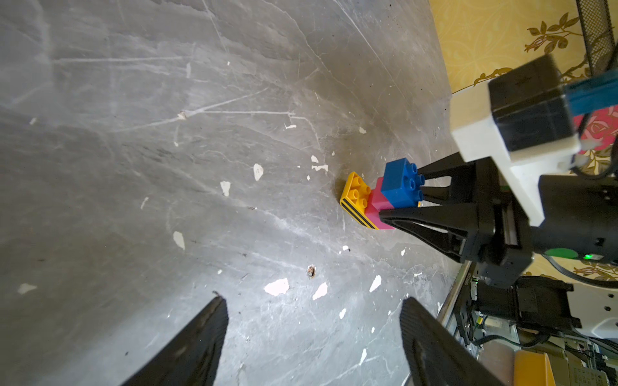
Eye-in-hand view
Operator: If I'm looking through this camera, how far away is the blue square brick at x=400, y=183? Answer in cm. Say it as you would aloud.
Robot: Nineteen centimetres.
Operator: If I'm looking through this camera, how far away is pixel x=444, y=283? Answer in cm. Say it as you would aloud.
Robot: Thirty-nine centimetres.
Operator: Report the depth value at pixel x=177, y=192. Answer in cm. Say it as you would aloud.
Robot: Fourteen centimetres.
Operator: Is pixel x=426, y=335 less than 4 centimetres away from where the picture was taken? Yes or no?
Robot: No.
